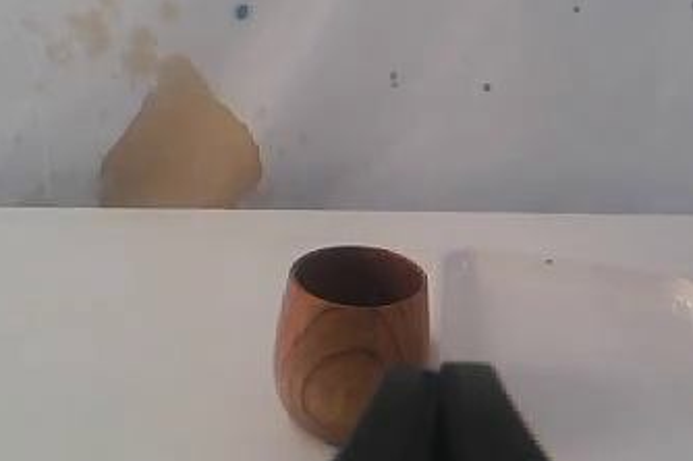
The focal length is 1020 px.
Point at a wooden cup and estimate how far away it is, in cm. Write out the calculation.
Pixel: (320, 381)
Edge pixels: (276, 345), (428, 345)
Size in pixels = 428 − 276 = 152 px
Real size ≈ 6.1 cm
Distance = focal length × real size ÷ size in pixels = 1020 × 6.1 ÷ 152 = 40.9 cm
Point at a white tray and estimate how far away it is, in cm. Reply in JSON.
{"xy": [615, 360], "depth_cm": 49.7}
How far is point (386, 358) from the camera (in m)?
0.401
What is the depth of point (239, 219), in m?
0.622
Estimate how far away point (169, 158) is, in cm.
62.9
